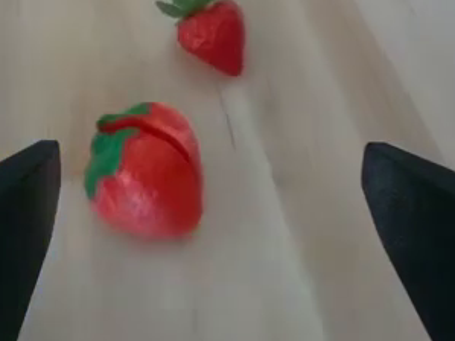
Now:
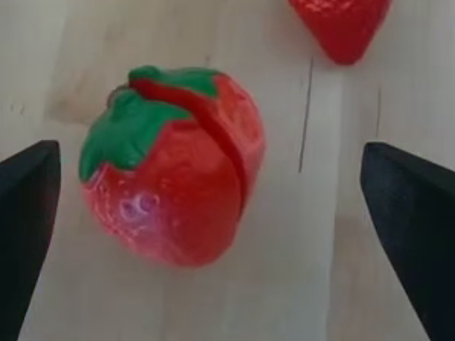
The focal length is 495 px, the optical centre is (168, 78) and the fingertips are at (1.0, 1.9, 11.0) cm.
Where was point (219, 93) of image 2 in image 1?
[152, 111]
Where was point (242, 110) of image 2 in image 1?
[171, 117]
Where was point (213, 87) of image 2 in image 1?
[147, 109]
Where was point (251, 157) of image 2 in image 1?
[188, 142]
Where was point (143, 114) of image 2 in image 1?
[112, 143]
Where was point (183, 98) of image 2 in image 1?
[132, 122]
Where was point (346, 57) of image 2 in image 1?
[234, 69]
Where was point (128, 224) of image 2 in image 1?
[129, 215]
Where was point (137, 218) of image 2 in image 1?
[132, 208]
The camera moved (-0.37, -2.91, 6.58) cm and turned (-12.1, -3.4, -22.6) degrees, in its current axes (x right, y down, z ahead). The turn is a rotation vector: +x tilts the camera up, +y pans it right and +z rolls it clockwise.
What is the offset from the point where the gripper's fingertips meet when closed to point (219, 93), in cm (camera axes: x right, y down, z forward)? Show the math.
Same point in image 1: (152, 111)
Lens distortion: small
With the camera's turn undone = (152, 111) rotated by (12.1, 3.4, 22.6) degrees = (190, 6)
Shift in y = 6 - 93 = -87 px
Pixels from centre = 6 - 78 = -72 px
Depth = (focal length × move down - pixels from centre × move ahead) / shift = (495 × (-2.91) - (-72) × 6.58) / (-87) = (-1440.45 - (-473.76)) / (-87) = -966.69 / (-87) = 11.1 cm
Right of the camera = (x - centre x) × depth / focal length = (219 - 168) × 11.1 / 495 = 1.1 cm
Down from the camera = (y - centre y) × depth / focal length = (93 - 78) × 11.1 / 495 = 0.3 cm
Offset = (right, down, depth) - fingertips = (1.1, 0.3, 11.1) - (1.0, 1.9, 11.0) = (0.1, -1.6, 0.1) cm
Is that point where the fingertips would close? maybe
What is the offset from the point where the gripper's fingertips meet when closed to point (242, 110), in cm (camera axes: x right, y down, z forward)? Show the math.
Same point in image 1: (171, 117)
Lens distortion: small
With the camera's turn undone = (171, 117) rotated by (12.1, 3.4, 22.6) degrees = (205, 19)
Shift in y = 19 - 110 = -91 px
Pixels from centre = 19 - 78 = -59 px
Depth = (focal length × move down - pixels from centre × move ahead) / shift = (495 × (-2.91) - (-59) × 6.58) / (-91) = (-1440.45 - (-388.22)) / (-91) = -1052.23 / (-91) = 11.6 cm
Right of the camera = (x - centre x) × depth / focal length = (242 - 168) × 11.6 / 495 = 1.7 cm
Down from the camera = (y - centre y) × depth / focal length = (110 - 78) × 11.6 / 495 = 0.7 cm
Offset = (right, down, depth) - fingertips = (1.7, 0.7, 11.6) - (1.0, 1.9, 11.0) = (0.7, -1.2, 0.6) cm
Is that point where the fingertips would close? maybe
